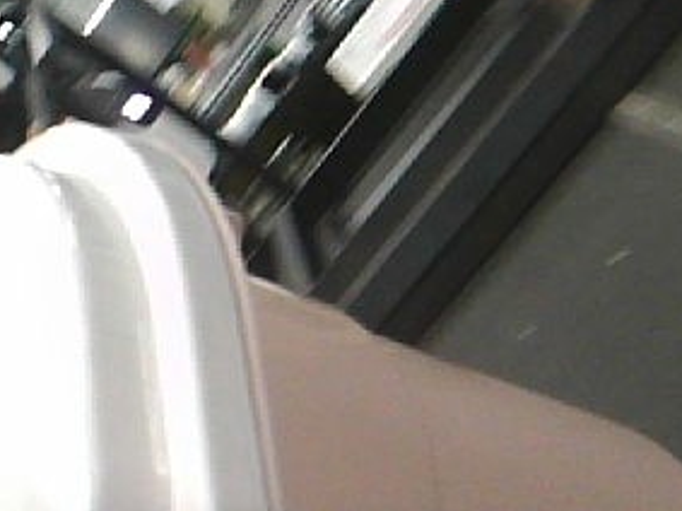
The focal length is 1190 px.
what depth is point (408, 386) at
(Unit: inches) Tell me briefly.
The camera is separated from point (408, 386) by 10.9 in.
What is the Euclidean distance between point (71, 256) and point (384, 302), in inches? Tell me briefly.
The distance of point (71, 256) from point (384, 302) is about 34.2 in.
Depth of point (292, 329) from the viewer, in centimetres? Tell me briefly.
From the viewpoint of this photo, point (292, 329) is 26.4 cm away.
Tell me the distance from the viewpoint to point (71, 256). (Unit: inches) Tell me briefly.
From the lens, point (71, 256) is about 6.9 in away.
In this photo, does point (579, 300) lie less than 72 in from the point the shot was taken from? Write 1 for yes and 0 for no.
1
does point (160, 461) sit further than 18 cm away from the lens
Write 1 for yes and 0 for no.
0
